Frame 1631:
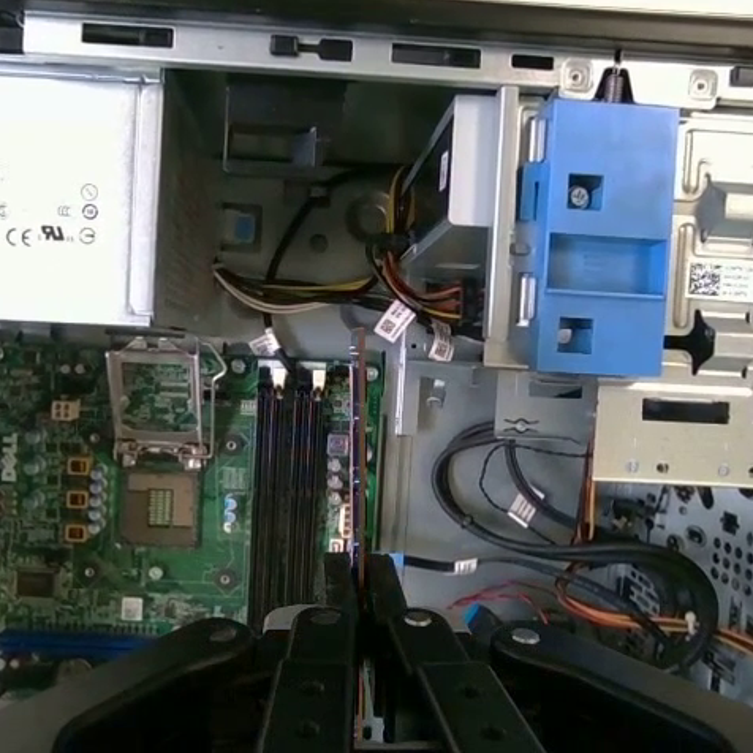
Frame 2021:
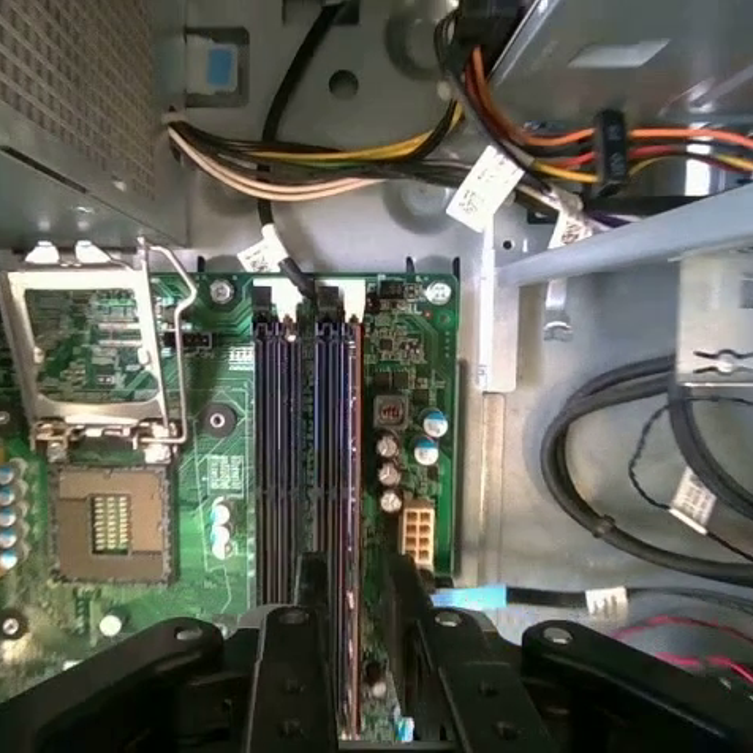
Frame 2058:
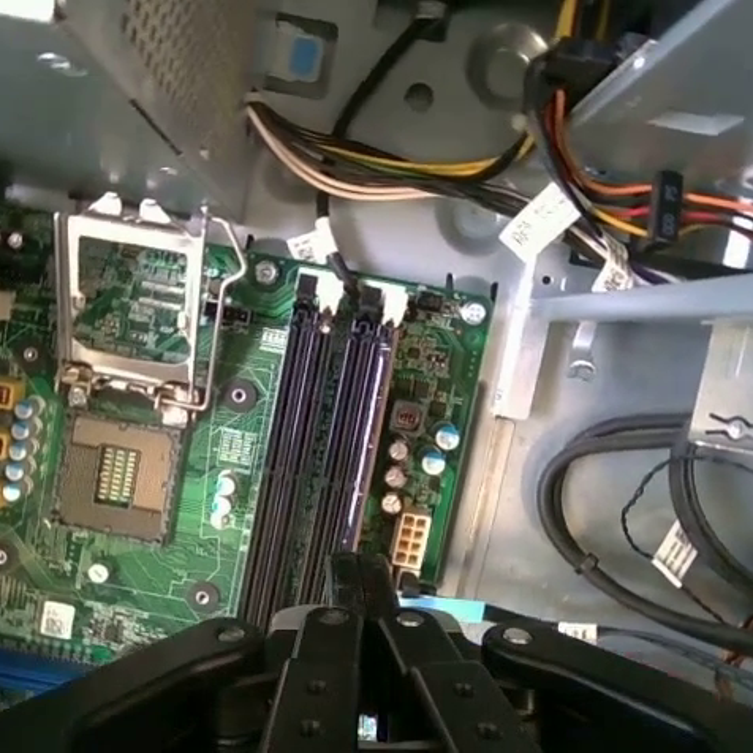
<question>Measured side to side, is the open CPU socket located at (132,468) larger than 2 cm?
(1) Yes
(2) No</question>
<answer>(1) Yes</answer>
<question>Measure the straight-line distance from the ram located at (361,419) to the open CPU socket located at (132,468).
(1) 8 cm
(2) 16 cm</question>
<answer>(1) 8 cm</answer>
